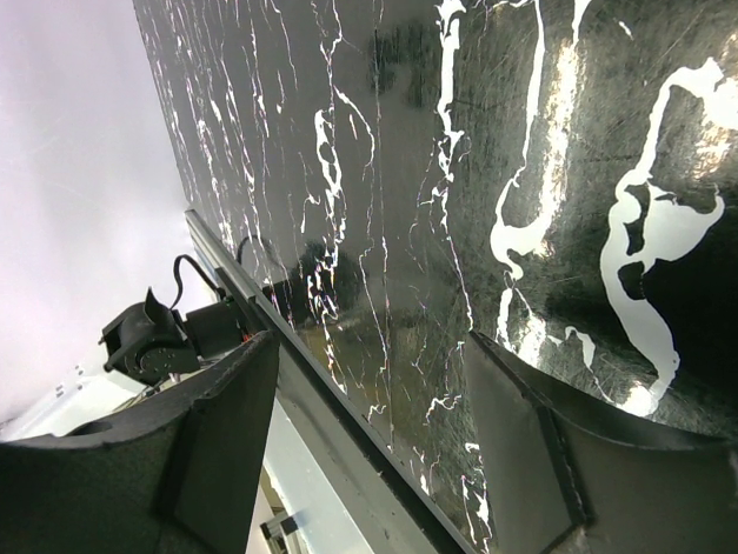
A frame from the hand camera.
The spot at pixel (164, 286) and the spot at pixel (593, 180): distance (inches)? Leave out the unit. 33.0
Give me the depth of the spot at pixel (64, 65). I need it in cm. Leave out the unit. 62.4
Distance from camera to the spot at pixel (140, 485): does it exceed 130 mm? No
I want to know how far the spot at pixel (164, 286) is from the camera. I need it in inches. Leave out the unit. 32.9
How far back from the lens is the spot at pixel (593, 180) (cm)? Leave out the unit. 11.3
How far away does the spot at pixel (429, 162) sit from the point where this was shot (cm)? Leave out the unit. 16.9
